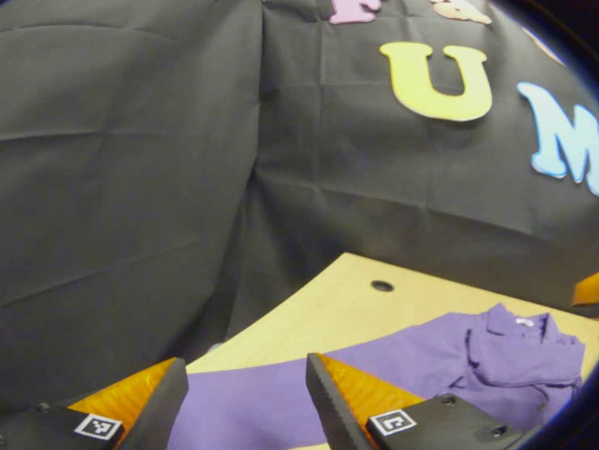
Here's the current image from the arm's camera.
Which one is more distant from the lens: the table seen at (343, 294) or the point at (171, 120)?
That's the point at (171, 120).
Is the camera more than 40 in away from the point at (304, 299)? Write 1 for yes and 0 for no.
0
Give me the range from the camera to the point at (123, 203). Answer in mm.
I'd say 611 mm.
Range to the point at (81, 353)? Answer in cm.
I'd say 48.7 cm.
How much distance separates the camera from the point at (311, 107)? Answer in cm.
Roughly 87.6 cm from the viewpoint.
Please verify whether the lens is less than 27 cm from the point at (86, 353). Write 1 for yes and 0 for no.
0
